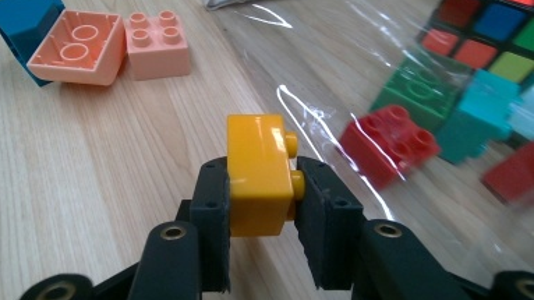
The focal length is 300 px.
1. Verify: width of the orange block near (155, 34) > 7.7 centimetres? True or false?
false
2. The green brick near (424, 87) from the orange block near (155, 34), distance?
Estimated: 14.5 centimetres.
